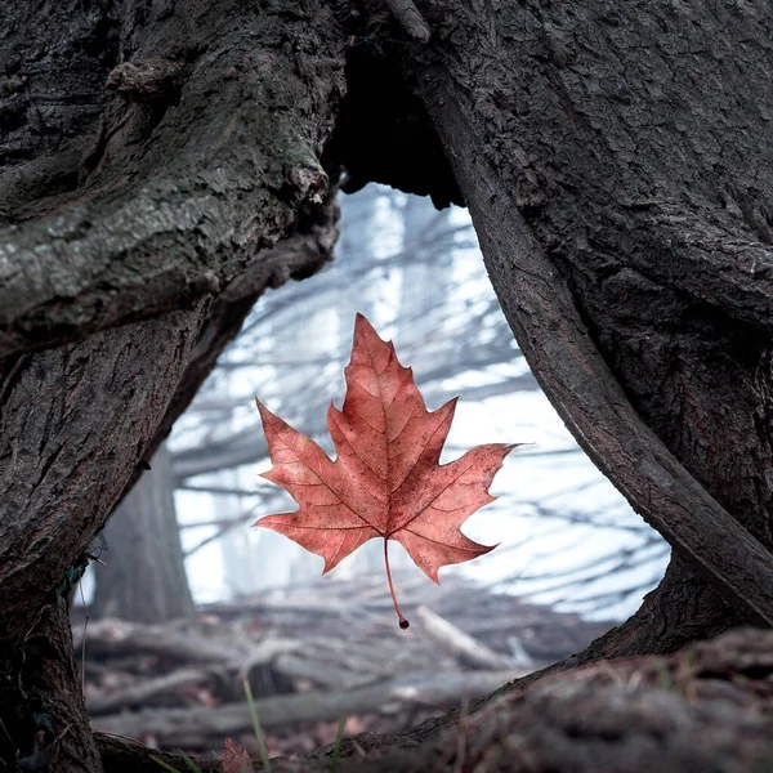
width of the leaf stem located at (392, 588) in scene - 0.3 cm
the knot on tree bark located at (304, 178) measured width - 2.7 cm
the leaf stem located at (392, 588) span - 6.1 cm
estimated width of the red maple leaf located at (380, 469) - 17.7 cm
